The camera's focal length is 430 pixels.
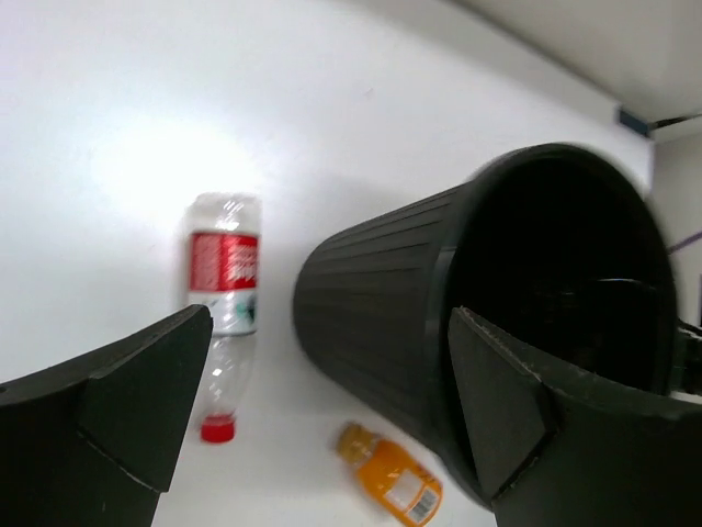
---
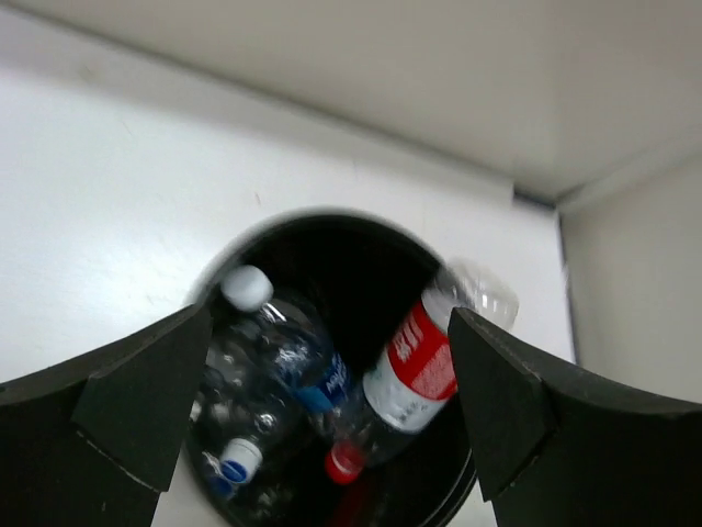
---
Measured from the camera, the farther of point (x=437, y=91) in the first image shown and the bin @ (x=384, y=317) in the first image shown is point (x=437, y=91) in the first image shown.
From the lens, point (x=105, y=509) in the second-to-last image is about 88 millimeters away.
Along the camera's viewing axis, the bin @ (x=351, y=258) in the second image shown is 372 millimeters out.
